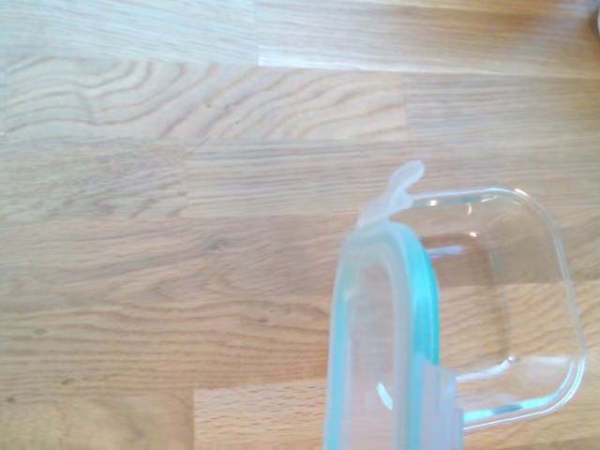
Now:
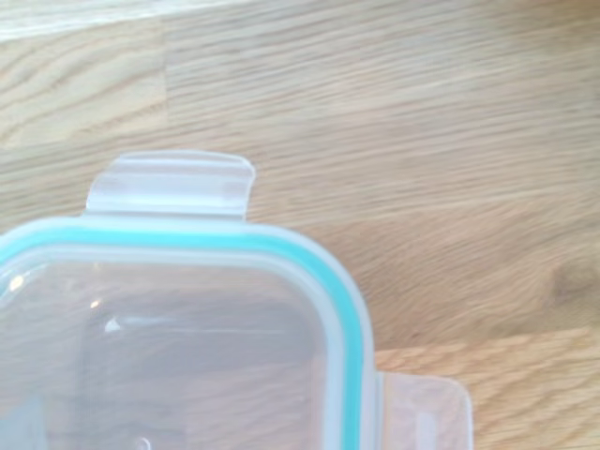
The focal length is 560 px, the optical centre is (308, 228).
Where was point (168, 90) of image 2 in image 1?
[407, 118]
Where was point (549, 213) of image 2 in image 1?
out of view
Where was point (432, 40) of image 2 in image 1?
[550, 114]
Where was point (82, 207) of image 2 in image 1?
[359, 183]
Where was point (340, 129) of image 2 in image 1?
[505, 156]
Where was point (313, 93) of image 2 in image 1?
[490, 133]
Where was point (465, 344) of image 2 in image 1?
[573, 284]
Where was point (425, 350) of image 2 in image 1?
[554, 285]
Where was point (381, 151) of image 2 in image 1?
[527, 172]
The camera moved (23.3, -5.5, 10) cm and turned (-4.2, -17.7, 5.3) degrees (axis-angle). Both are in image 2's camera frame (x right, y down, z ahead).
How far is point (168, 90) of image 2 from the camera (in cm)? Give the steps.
Match in image 1: (407, 118)
Lens distortion: small
Without the rotation = (407, 118) rotated by (4.2, 17.7, -5.3) degrees = (591, 41)
Shift in x = 591 − 168 = 423 px
Pixels from centre = 591 − 308 = 283 px
Depth = (focal length × move right − pixels from centre × move ahead) ÷ shift = (560 × 23.3 − 283 × 10) ÷ 423 = (13048 − 2830) ÷ 423 = 10218 ÷ 423 = 24.2 cm
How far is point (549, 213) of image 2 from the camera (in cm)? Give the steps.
Match in image 1: out of view, so can't triangulate
Depth by eye ≈ 22.2 cm
